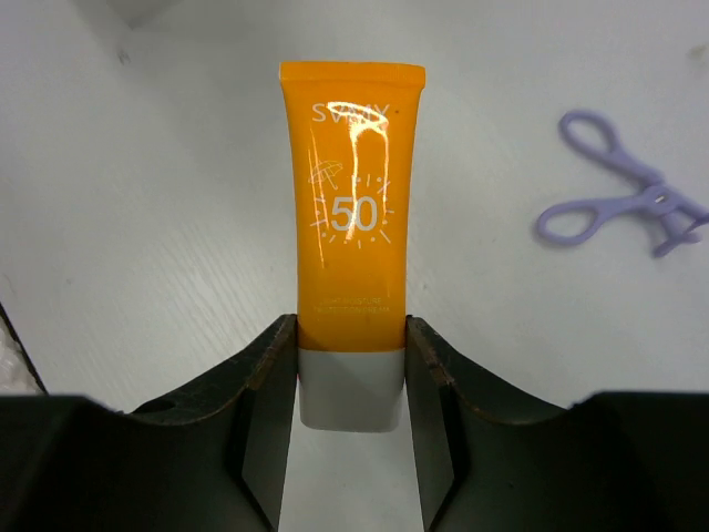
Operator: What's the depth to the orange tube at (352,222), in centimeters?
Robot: The depth is 13.2 cm.
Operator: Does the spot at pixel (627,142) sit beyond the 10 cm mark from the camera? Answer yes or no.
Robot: yes
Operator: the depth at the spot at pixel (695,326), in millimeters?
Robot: Depth: 246 mm.
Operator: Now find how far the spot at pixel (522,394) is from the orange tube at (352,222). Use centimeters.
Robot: roughly 7.1 cm
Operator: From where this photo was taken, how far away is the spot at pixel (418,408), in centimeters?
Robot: About 10.5 cm.
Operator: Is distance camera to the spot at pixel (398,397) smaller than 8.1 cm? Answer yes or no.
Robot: no
